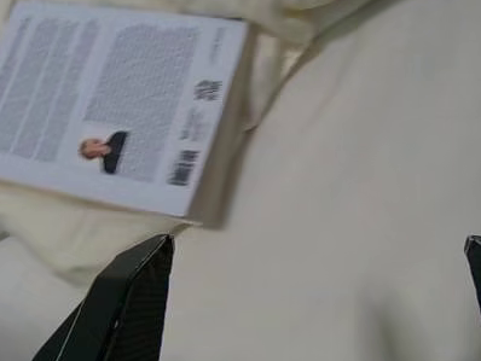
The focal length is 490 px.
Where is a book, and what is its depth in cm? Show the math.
Pixel: (98, 106)
Edges: (80, 197), (114, 8)
Size in the image = √((114 - 80)² + (197 - 8)²) = 192 px
Physical size ≈ 13.7 cm
Depth = focal length × physical size / size in the image = 490 × 13.7 / 192 = 35.0 cm
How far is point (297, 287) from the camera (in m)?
0.293
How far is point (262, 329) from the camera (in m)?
0.295
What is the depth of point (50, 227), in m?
0.333
